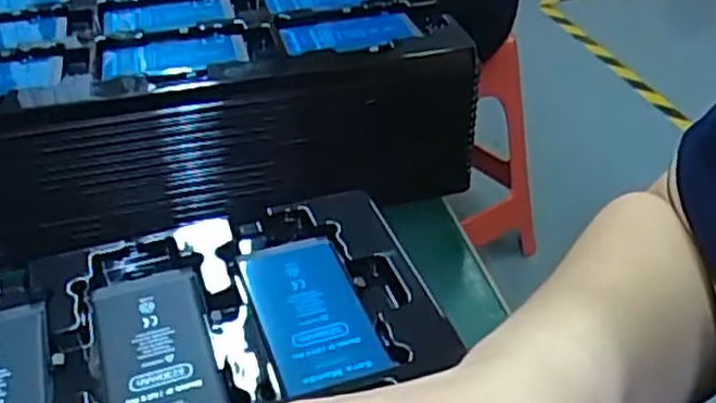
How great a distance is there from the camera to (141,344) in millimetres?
304

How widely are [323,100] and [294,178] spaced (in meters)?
0.058

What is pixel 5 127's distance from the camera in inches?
15.47

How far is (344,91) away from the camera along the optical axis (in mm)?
430

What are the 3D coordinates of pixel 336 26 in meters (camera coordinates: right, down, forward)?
(-0.014, -0.111, 0.481)

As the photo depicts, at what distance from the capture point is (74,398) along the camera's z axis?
280mm

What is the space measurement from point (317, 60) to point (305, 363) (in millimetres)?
201

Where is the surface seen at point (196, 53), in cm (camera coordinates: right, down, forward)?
(-10.1, -9.3, 47.2)

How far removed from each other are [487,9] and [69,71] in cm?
77.8

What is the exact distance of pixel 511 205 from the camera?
1.411m

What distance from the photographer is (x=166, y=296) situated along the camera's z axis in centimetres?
32.4

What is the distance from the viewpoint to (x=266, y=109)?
0.426 meters

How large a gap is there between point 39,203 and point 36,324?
0.442 feet

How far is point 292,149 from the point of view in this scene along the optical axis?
17.68 inches

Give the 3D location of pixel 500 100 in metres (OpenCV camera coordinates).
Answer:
(0.237, -0.168, 1.270)

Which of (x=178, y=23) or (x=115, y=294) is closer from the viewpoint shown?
(x=115, y=294)

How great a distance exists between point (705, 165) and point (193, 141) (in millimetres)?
262

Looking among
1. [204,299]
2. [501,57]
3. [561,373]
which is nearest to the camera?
[561,373]

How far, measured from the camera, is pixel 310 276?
0.332 metres

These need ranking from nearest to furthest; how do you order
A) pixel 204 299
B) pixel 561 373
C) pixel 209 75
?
1. pixel 561 373
2. pixel 204 299
3. pixel 209 75

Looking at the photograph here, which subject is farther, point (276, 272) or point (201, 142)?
point (201, 142)

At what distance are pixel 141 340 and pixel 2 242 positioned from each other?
0.581 feet

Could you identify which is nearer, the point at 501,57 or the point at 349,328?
the point at 349,328
